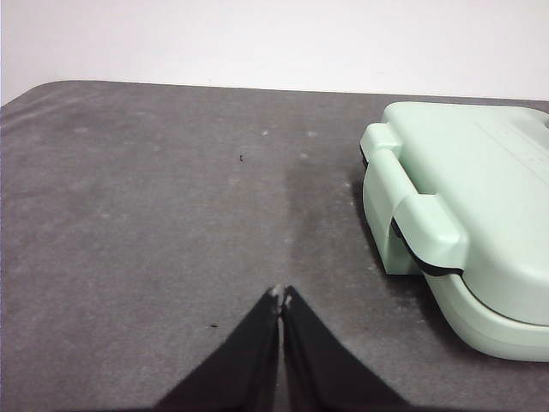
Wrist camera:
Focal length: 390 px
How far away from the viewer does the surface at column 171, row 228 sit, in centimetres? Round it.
34 centimetres.
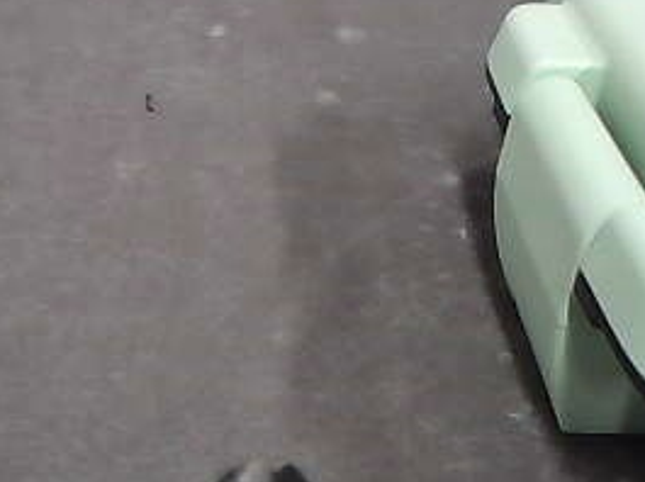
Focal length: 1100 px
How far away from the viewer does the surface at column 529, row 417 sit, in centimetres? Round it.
31 centimetres.
